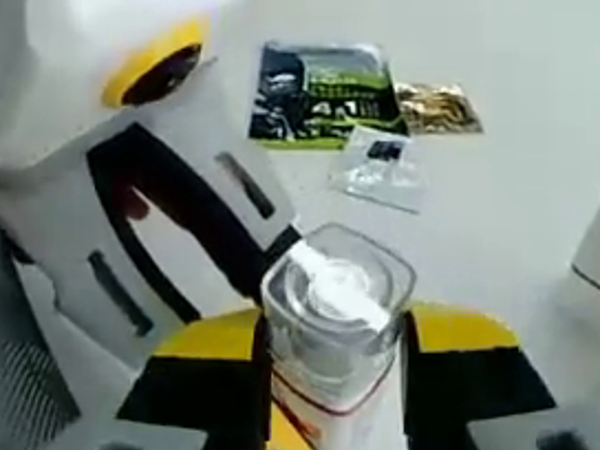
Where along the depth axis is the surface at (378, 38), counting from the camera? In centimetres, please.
Close to 43.8 centimetres.
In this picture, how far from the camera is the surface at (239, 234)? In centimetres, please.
That's 15.2 centimetres.
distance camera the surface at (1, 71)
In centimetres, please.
Maybe 7.3 centimetres.
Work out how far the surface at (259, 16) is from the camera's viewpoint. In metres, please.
Maybe 0.478 metres.
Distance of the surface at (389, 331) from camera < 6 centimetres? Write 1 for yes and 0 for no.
0
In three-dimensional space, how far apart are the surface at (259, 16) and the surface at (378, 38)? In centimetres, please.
Best guess: 14.0 centimetres.
